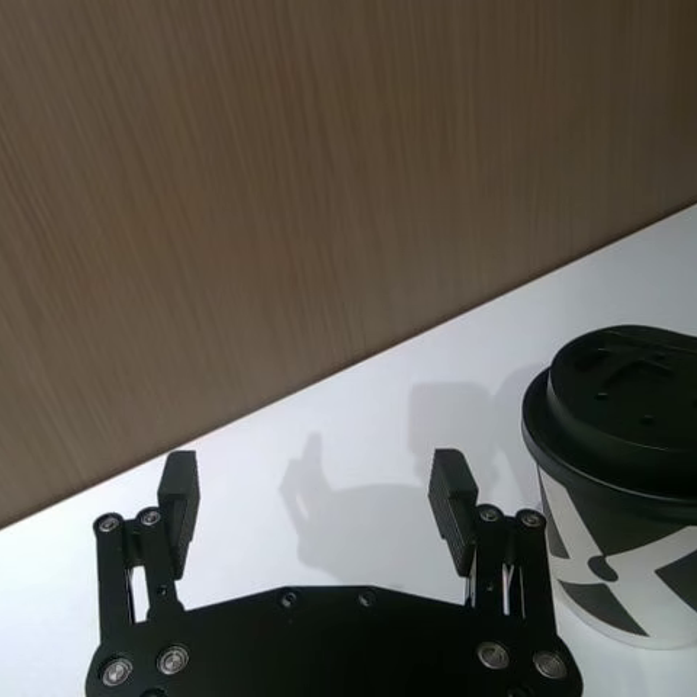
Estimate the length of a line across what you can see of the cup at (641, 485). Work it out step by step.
Physical span ≈ 12.3 cm
Edges: (641, 327), (641, 645)
Apparent span = 645 − 327 = 318 px
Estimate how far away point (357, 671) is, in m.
0.101
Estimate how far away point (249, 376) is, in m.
0.415
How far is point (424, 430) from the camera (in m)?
0.362
